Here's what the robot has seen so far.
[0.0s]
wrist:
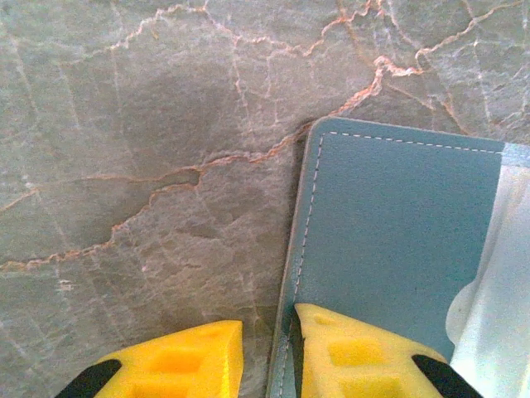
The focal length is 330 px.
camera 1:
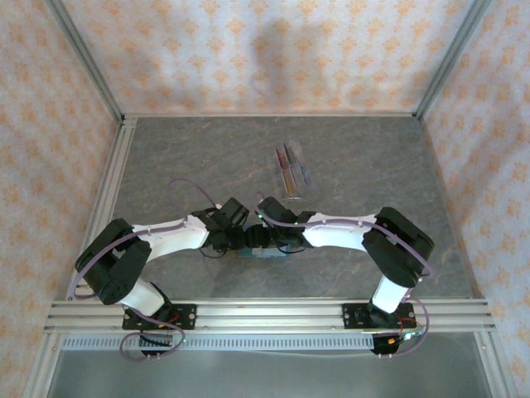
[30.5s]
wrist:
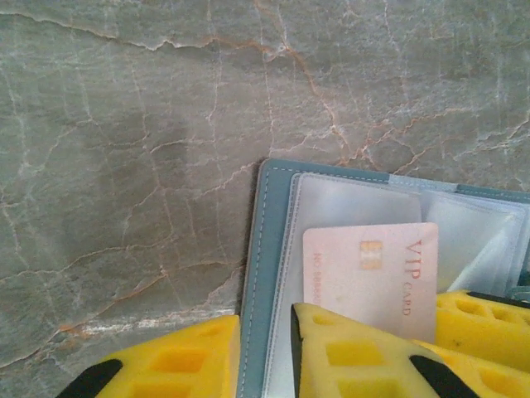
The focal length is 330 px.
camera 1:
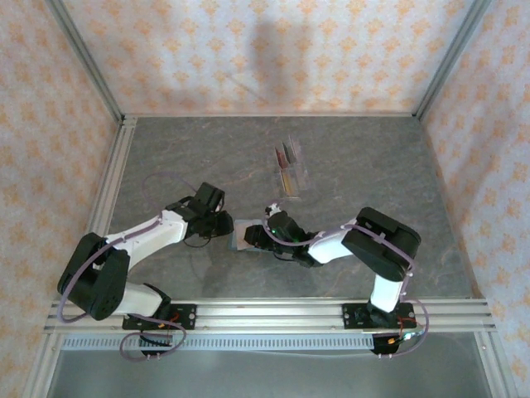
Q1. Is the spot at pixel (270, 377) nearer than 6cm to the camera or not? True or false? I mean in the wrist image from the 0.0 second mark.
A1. False

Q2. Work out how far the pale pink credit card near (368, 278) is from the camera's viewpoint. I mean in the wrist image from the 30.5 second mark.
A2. ~12.4cm

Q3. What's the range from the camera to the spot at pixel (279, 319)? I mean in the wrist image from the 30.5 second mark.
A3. ~13.1cm

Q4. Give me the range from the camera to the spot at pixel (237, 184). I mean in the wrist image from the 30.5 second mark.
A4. ~12.2cm

